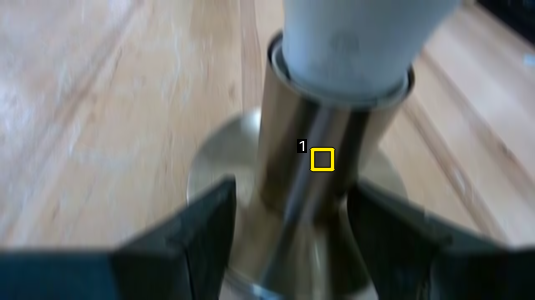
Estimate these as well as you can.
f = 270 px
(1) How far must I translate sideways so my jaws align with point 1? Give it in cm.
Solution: right: 0.6 cm
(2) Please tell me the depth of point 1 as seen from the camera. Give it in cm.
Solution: about 8.1 cm
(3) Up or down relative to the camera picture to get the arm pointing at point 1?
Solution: up
